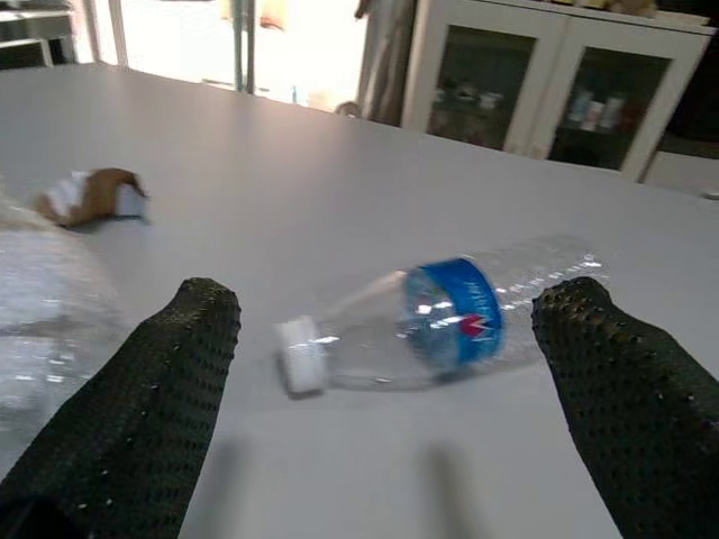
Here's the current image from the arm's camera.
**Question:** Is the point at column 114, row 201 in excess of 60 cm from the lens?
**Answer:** no

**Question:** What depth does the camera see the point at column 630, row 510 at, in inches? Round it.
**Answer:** 3 in

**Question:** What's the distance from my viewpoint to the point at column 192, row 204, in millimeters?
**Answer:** 327 mm

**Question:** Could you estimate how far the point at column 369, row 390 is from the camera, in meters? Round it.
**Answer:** 0.19 m

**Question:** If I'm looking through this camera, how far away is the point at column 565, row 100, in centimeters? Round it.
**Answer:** 114 cm

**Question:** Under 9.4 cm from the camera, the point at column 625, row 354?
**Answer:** yes

